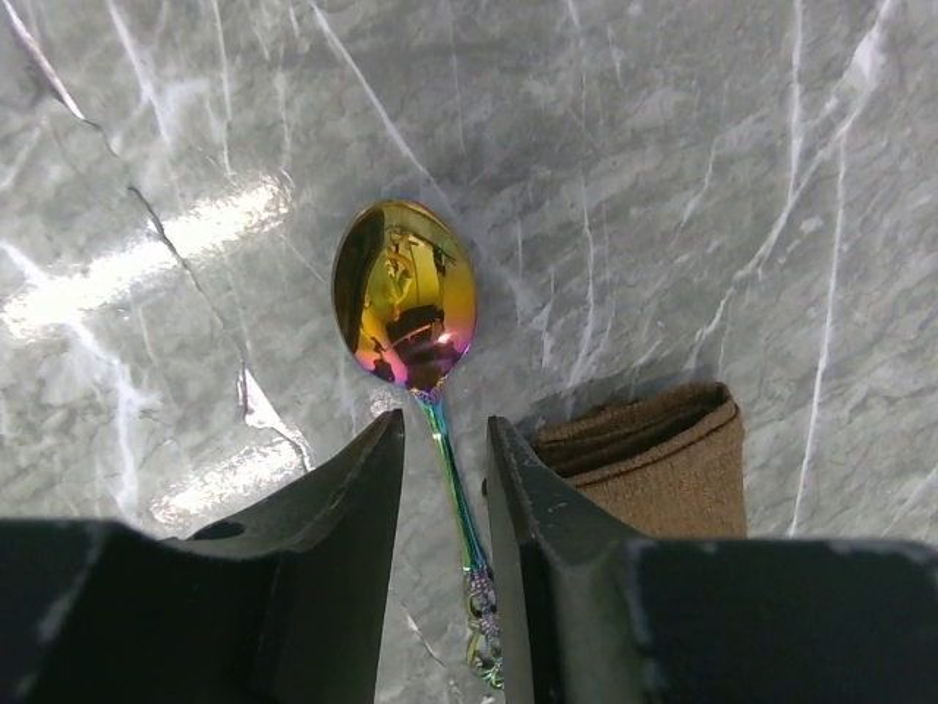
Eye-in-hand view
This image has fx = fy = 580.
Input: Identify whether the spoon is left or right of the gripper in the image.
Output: Left
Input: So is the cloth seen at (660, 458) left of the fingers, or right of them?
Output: Right
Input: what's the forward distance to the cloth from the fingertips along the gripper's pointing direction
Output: About 12 mm
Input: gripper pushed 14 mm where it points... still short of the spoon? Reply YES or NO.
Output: YES
